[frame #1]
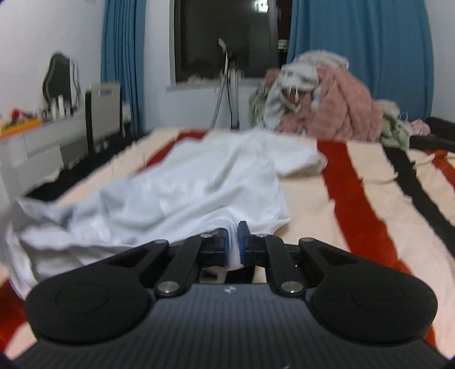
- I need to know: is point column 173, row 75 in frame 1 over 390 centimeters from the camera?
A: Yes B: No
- B
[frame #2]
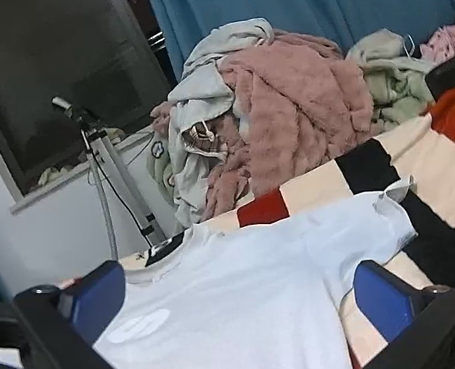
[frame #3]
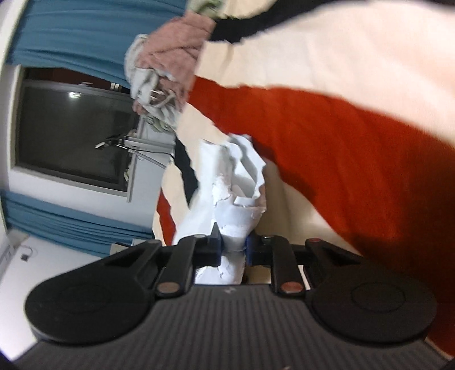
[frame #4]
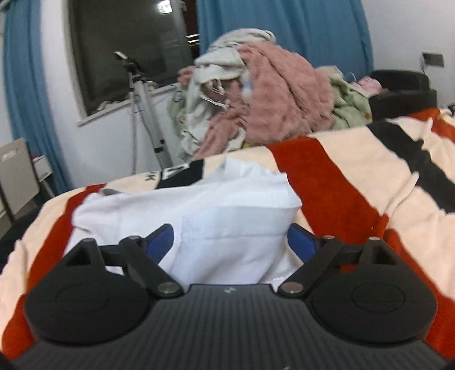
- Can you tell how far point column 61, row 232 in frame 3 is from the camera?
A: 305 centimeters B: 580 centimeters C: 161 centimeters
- C
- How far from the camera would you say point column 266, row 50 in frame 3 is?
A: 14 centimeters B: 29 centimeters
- B
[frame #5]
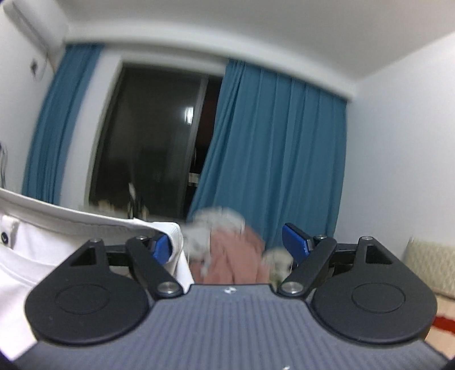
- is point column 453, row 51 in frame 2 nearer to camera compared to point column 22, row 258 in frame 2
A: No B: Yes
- B
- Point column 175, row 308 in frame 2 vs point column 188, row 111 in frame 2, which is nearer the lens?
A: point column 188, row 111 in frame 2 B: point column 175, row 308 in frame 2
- B
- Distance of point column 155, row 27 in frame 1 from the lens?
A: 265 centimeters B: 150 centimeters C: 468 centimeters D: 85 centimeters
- B
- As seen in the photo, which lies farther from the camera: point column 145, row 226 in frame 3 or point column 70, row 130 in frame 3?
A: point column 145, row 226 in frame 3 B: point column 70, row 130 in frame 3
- A
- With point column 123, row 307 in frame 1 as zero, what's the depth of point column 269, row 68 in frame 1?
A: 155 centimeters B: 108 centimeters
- A
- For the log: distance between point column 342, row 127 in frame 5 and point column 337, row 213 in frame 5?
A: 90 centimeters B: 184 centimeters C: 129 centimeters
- A
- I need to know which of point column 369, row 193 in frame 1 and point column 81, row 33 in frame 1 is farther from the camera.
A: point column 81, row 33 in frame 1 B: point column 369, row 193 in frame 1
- A
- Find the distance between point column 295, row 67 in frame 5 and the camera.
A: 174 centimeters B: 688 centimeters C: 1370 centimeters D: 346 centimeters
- A
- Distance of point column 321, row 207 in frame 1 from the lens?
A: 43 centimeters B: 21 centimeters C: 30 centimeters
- C
